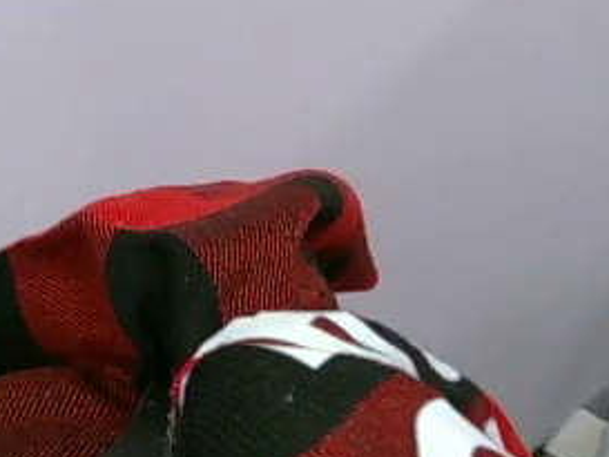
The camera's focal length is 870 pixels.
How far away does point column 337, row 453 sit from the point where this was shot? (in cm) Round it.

8 centimetres

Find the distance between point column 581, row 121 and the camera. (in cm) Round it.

73 centimetres

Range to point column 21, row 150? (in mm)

608 millimetres

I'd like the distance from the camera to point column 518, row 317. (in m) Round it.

0.79 metres

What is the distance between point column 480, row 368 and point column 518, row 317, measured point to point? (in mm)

58 millimetres

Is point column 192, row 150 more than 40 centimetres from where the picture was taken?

yep

